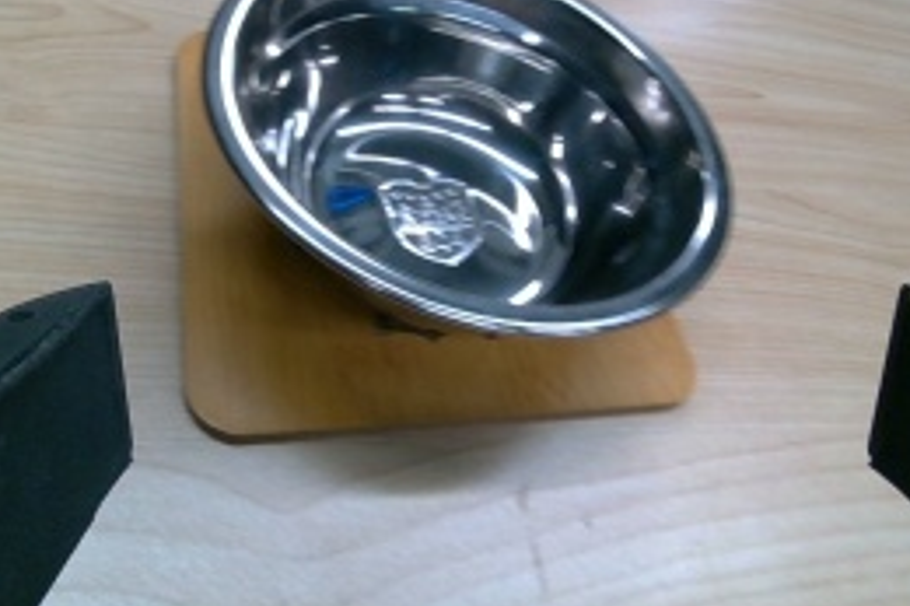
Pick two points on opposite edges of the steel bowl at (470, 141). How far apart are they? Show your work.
Physical size ≈ 13.1 cm
Opposite edges: (207, 53), (725, 226)
Size in pixels = sqrt((725 - 207)^2 + (226 - 53)^2) = 546 px
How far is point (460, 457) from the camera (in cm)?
18.7
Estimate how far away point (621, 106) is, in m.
0.23
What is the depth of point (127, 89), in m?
0.23
